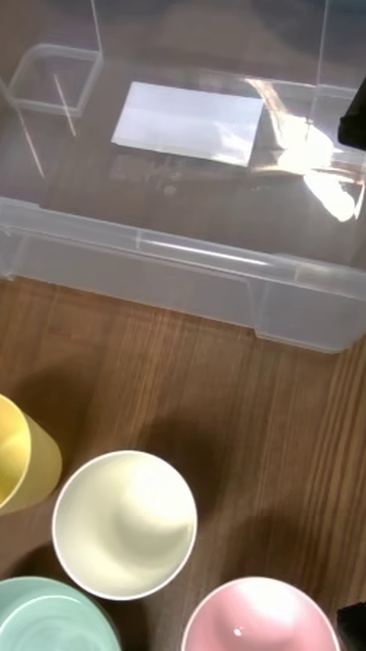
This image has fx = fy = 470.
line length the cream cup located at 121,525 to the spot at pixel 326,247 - 0.261 m
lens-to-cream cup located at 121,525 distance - 0.314 m
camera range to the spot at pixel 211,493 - 0.321 m
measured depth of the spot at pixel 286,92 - 0.437 m
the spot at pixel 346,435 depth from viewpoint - 0.325 m
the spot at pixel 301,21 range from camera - 0.467 m
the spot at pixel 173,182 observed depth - 0.412 m
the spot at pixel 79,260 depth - 0.307 m
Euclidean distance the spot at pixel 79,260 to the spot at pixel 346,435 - 0.217 m
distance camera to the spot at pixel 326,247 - 0.379 m
